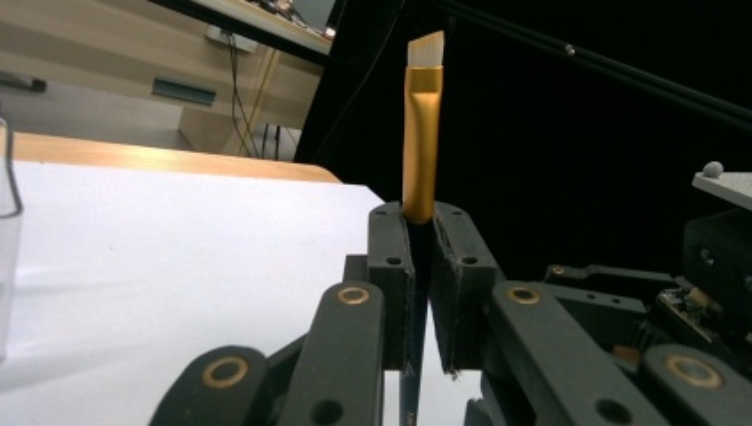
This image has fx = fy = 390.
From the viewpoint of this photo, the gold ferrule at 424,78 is 9.0 cm away.
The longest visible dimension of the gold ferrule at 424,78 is 3.8 cm.
